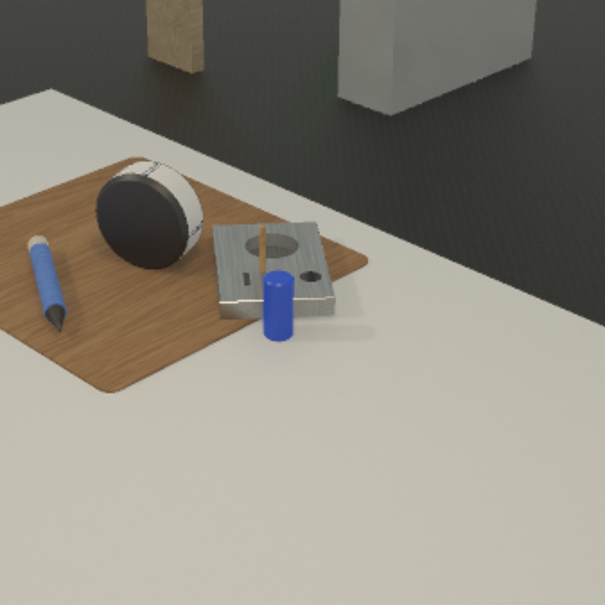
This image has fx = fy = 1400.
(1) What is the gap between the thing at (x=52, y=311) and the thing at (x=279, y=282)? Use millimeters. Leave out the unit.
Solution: 151
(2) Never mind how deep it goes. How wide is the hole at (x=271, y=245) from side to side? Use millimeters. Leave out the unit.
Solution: 44
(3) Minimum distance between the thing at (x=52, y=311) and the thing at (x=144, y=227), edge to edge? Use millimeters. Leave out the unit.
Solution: 44
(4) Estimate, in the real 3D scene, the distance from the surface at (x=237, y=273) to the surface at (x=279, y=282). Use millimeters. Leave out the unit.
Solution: 84
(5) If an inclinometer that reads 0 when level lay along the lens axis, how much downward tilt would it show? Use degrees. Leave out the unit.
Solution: 30
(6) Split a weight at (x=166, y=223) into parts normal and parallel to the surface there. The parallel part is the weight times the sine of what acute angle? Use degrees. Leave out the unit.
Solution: 90
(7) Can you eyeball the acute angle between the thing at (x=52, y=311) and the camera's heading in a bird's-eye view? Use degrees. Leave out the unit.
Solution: 16
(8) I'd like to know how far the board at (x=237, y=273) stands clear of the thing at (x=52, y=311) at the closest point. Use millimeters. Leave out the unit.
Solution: 117
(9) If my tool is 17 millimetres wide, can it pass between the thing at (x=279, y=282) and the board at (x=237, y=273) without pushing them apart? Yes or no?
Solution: no
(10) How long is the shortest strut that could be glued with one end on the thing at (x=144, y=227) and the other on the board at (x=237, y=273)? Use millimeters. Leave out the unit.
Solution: 15
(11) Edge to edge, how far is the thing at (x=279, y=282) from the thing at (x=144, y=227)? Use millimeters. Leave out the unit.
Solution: 98
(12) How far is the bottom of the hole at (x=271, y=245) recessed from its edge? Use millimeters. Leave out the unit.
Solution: 12
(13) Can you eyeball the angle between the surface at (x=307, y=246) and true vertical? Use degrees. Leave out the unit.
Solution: 88
